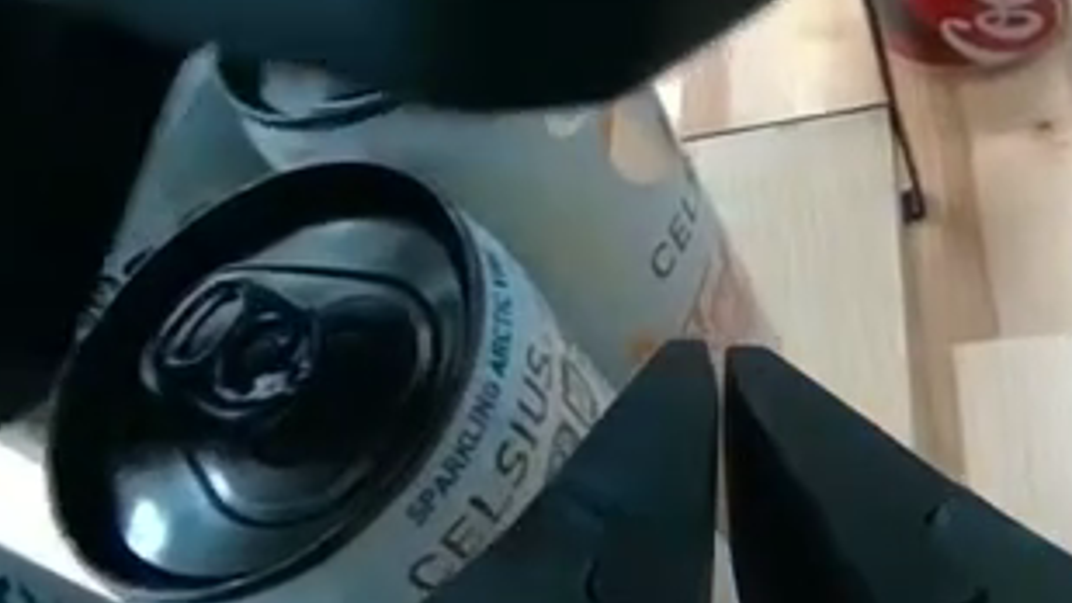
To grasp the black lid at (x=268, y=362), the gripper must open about five centimetres.
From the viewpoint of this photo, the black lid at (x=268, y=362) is twelve centimetres away.
